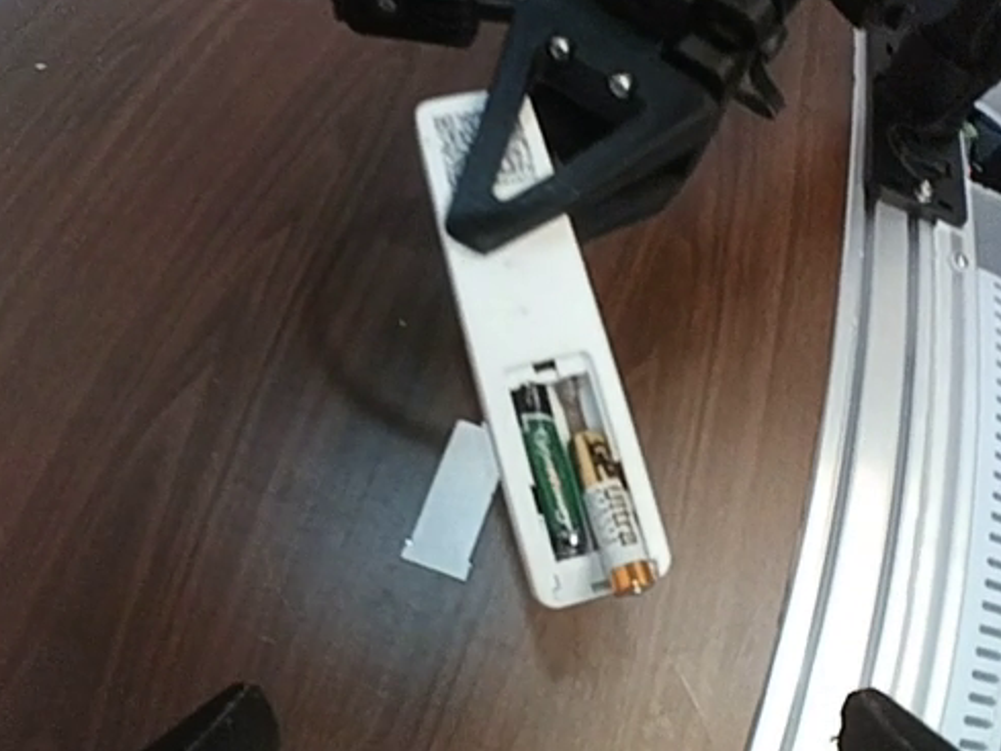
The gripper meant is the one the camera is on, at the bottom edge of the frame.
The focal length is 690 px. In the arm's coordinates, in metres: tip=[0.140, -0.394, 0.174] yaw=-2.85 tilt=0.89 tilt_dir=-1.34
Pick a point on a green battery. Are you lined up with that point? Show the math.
Green battery: pixel (551, 465)
Where the gripper would land if lowered vertically: (516, 714)
Error right in the picture ≈ 0.003 m
Error up in the picture ≈ 0.064 m
Picture right, in the arm's axes = (cos(yaw), sin(yaw)) = (cos(-2.85), sin(-2.85)) = (-0.958, -0.287)
Picture up, in the arm's axes = (-sin(yaw), cos(yaw)) = (0.287, -0.958)
Move = error right × picture right + error up × picture up = 0.003 × (-0.958, -0.287) + 0.064 × (0.287, -0.958) = (0.015, -0.062) m
New position = tip + move = (0.140, -0.394) + (0.015, -0.062) = (0.155, -0.456) m
Length of the move = √(0.015² + (-0.062)²) = 0.064 m
Lined up (within 0.02 m)? 0.064 ≥ 0.02, so no
